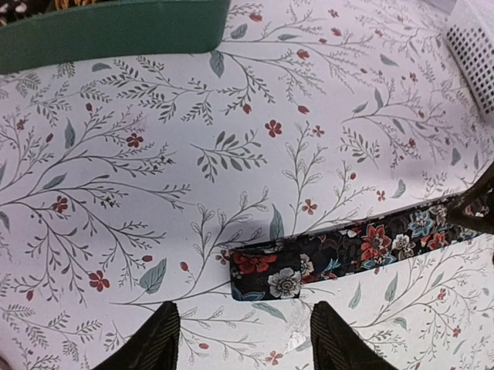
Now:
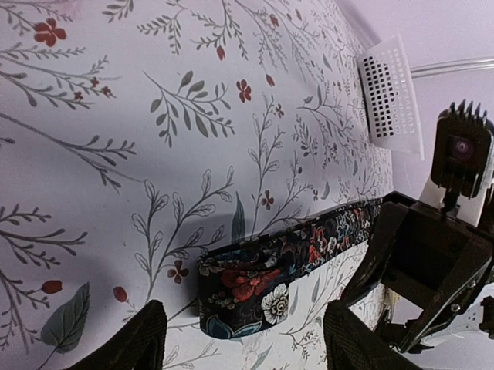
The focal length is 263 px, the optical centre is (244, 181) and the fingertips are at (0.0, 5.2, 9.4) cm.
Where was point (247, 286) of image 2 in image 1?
[249, 264]
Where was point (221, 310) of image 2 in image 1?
[234, 279]
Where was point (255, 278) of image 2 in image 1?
[252, 259]
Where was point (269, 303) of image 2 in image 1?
[276, 281]
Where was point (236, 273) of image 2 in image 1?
[240, 254]
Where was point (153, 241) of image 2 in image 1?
[205, 237]
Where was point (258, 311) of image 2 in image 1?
[262, 285]
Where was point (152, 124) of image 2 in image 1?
[199, 172]
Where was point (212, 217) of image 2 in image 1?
[250, 223]
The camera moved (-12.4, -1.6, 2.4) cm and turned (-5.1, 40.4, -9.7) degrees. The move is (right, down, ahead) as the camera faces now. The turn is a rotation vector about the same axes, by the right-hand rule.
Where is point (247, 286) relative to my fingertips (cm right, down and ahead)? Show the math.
Same point in image 1: (249, 264)
Lens distortion: small
With the camera's turn undone = (249, 264) rotated by (5.1, -40.4, 9.7) degrees = (14, 240)
Disparity in x = 14 − 247 = -233 px
Pixels from centre = 14 − 244 = -230 px
Depth = (focal length × move right − pixels from centre × move ahead) / disparity = (263 × (-12.4) − (-230) × 2.4) / (-233) = (-3261.2 − (-552)) / (-233) = -2709.2 / (-233) = 11.6 cm
Right of the camera ≈ 0.2 cm
Down from the camera ≈ 4.9 cm
Offset = (right, down, depth) − fingertips = (0.2, 4.9, 11.6) − (0.0, 5.2, 9.4) = (0.2, -0.3, 2.2) cm
Is that point where the fingertips would close? no
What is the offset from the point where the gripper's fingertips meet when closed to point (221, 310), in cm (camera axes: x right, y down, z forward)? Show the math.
Same point in image 1: (234, 279)
Lens distortion: significant, but it mostly cancels in the depth
With the camera's turn undone = (234, 279) rotated by (5.1, -40.4, 9.7) degrees = (-16, 260)
Disparity in x = -16 − 221 = -237 px
Pixels from centre = -16 − 244 = -260 px
Depth = (focal length × move right − pixels from centre × move ahead) / disparity = (263 × (-12.4) − (-260) × 2.4) / (-237) = (-3261.2 − (-624)) / (-237) = -2637.2 / (-237) = 11.1 cm
Right of the camera ≈ -1.0 cm
Down from the camera ≈ 5.9 cm
Offset = (right, down, depth) − fingertips = (-1.0, 5.9, 11.1) − (0.0, 5.2, 9.4) = (-1.0, 0.7, 1.7) cm
Is that point where the fingertips would close? maybe
